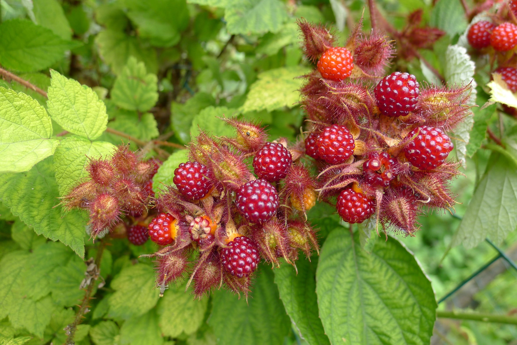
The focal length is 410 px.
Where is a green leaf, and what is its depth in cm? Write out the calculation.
Position in the image: (76, 107)
Opposite edges: (50, 71), (101, 133)
Size in the image = sqrt((101 - 50)**2 + (133 - 71)**2) = 80 px
Actual size ~ 2.6 cm
Depth = focal length * actual size / size in the image = 410 * 2.6 / 80 = 13.3 cm
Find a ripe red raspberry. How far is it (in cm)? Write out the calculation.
Position in the image: (428, 148)
Opposite edges: (407, 158), (448, 138)
Size in the image = sqrt((448 - 407)**2 + (158 - 138)**2) = 46 px
Actual size ~ 1.2 cm
Depth = focal length * actual size / size in the image = 410 * 1.2 / 46 = 10.7 cm
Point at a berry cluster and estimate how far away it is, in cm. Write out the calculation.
Position in the image: (377, 133)
Opposite edges: (324, 27), (417, 229)
Size in the image = sqrt((417 - 324)**2 + (229 - 27)**2) = 222 px
Actual size ~ 6.2 cm
Depth = focal length * actual size / size in the image = 410 * 6.2 / 222 = 11.5 cm
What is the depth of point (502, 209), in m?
0.158
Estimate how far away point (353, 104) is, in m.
0.114
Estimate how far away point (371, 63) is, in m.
0.128
